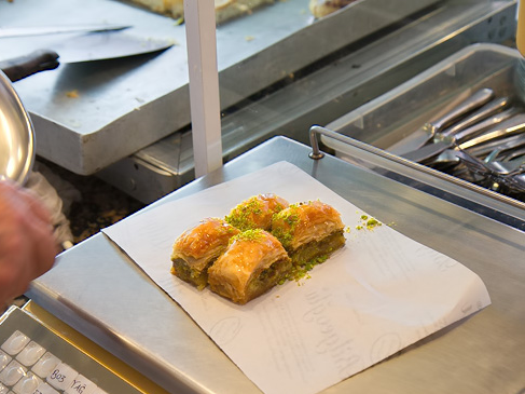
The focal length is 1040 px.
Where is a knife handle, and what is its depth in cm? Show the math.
Pixel: (461, 109)
Opposite edges: (428, 130), (493, 91)
Size in the image = √((493 - 428)² + (130 - 91)²) = 76 px
True size ≈ 8.0 cm
Distance from the camera = focal length · true size / size in the image = 1040 · 8.0 / 76 = 109.5 cm
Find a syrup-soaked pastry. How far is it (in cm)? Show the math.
Pixel: (249, 267)
Opposite edges: (212, 290), (281, 245)
Size in the image = √((281 - 212)² + (290 - 245)²) = 82 px
True size ≈ 6.6 cm
Distance from the camera = focal length · true size / size in the image = 1040 · 6.6 / 82 = 83.7 cm
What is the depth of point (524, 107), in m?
1.08
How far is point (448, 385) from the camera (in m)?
0.76
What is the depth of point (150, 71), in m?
1.26
